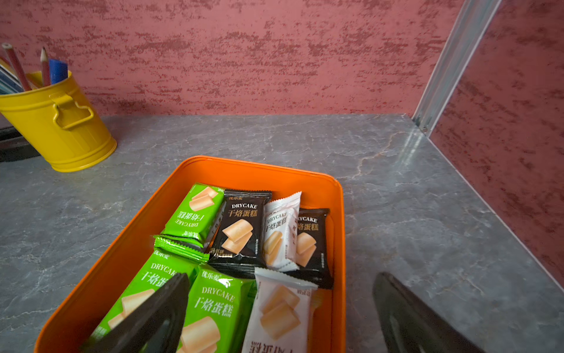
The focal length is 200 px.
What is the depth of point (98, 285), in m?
0.16
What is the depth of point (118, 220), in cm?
25.6
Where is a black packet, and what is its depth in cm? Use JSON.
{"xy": [316, 274], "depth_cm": 18.8}
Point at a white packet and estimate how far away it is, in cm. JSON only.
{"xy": [279, 321], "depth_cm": 14.8}
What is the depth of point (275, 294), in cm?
16.0
